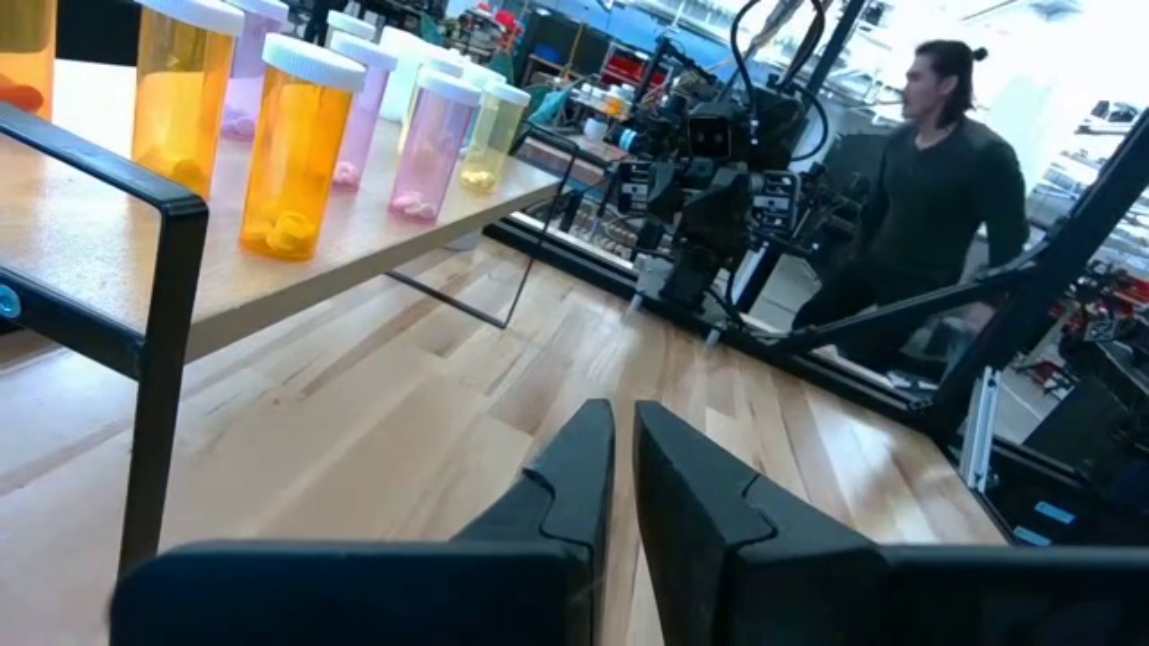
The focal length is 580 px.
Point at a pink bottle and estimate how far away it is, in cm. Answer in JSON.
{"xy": [449, 96], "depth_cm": 23.8}
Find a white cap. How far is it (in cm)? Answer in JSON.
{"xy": [297, 56], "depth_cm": 15.2}
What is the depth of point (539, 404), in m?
0.450
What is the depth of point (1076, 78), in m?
3.368
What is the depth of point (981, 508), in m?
0.602
